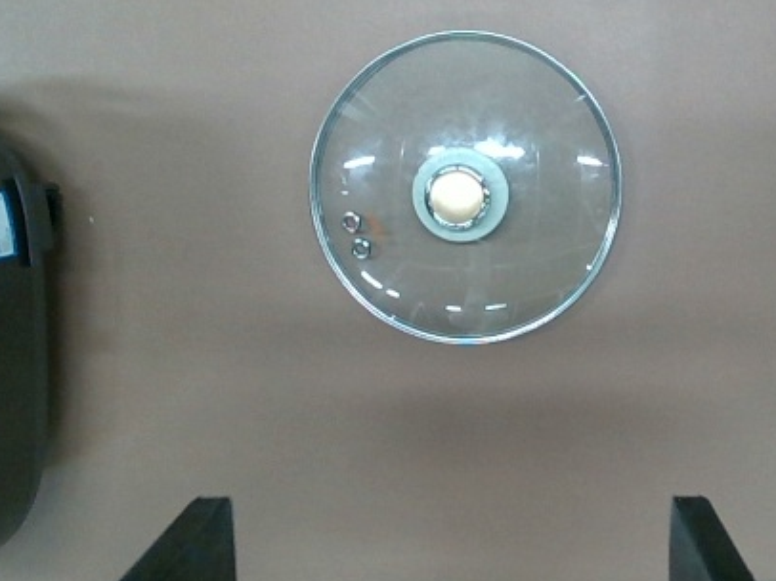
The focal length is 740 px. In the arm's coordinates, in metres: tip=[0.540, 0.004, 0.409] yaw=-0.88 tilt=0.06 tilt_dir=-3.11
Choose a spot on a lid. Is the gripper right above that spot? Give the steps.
Lid: pixel (467, 213)
Spot straight below the gripper: (509, 240)
Gap right in the picture ≈ -0.027 m
Gap up in the picture ≈ 0.027 m
Picture right, in the arm's axes = (cos(yaw), sin(yaw)) = (cos(-0.88), sin(-0.88)) = (0.637, -0.771)
Picture up, in the arm's axes = (-sin(yaw), cos(yaw)) = (0.771, 0.637)
Move = gap right · picture right + gap up · picture up = -0.027 · (0.637, -0.771) + 0.027 · (0.771, 0.637) = (0.004, 0.038) m
Target = tip + move = (0.540, 0.004) + (0.004, 0.038) = (0.544, 0.042) m
Distance to move = √(0.004² + 0.038²) = 0.038 m
Lined up (within 0.02 m)? 0.038 ≥ 0.02, so no
